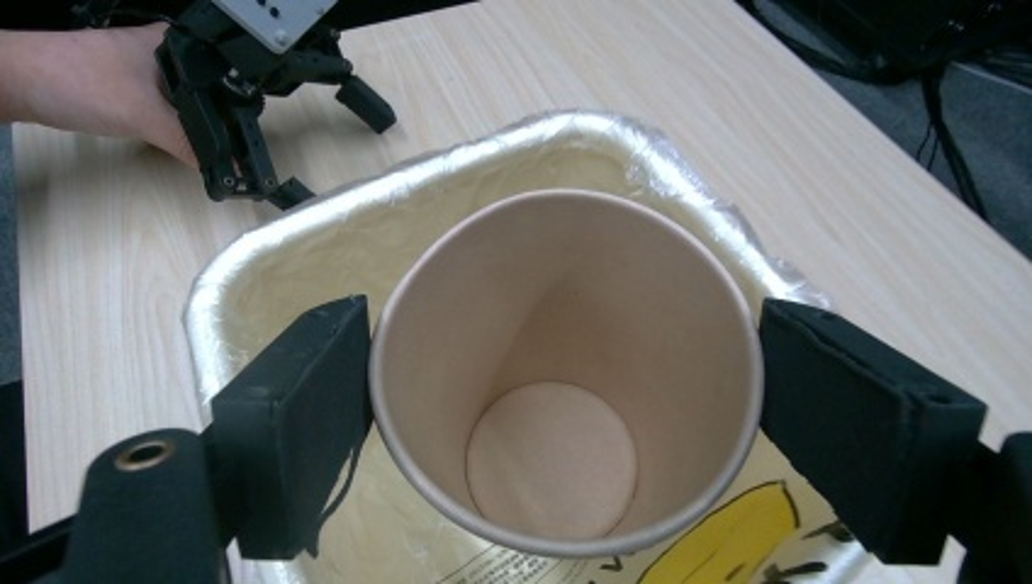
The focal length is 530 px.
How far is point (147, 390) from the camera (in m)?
0.28
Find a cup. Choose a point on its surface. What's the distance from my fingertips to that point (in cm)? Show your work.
Where the fingertips would meet: at (556, 322), depth ~ 11.2 cm
Cup: at (568, 361), depth ~ 17.0 cm
Ahead = object depth - fingertip depth = 17.0 - 11.2 = 5.8 cm
Right of the fingertips ~ 0.8 cm
Down from the fingertips ~ 1.6 cm
Straight-line distance = sqrt(ahead**2 + right**2 + down**2) = sqrt(5.8**2 + 0.8**2 + 1.6**2) = 6.1 cm
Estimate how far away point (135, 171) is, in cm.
35.4
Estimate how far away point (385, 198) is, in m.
0.17
